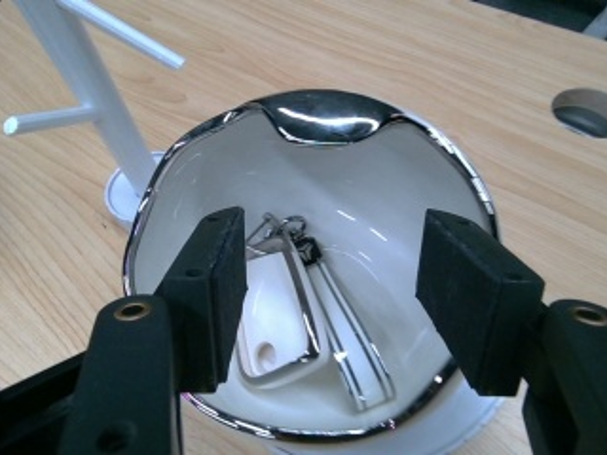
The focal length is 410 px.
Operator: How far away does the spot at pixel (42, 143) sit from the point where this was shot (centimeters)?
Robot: From the viewpoint of this photo, the spot at pixel (42, 143) is 31.2 cm away.
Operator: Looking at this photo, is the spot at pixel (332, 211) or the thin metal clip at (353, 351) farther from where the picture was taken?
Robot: Between the spot at pixel (332, 211) and the thin metal clip at (353, 351), the object deeper in the scene is the spot at pixel (332, 211).
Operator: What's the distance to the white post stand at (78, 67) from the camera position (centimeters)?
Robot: The camera is separated from the white post stand at (78, 67) by 18.2 cm.
